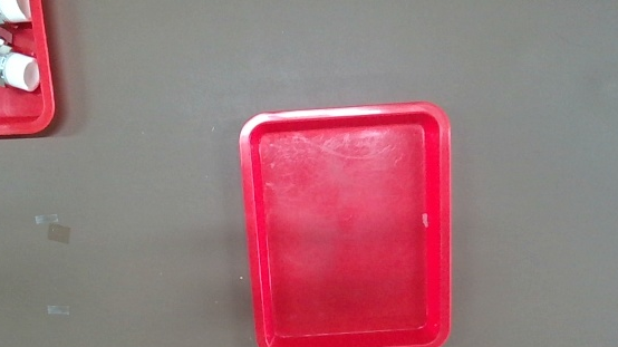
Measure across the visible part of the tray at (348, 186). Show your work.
Real size ≈ 26.6 cm
Edge pixels: (247, 239), (450, 225)
Apparent size = √((450 - 247)² + (239 - 225)²) = 203 px
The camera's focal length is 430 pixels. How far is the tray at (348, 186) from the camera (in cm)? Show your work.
Depth = focal length · real size / apparent size = 430 · 26.6 / 203 = 56.3 cm
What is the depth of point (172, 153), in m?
0.571
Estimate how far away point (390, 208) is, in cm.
58.2
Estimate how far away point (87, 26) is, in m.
0.543
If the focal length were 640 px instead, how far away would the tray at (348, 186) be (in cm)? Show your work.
Depth = focal length · real size / apparent size = 640 · 26.6 / 203 = 83.9 cm
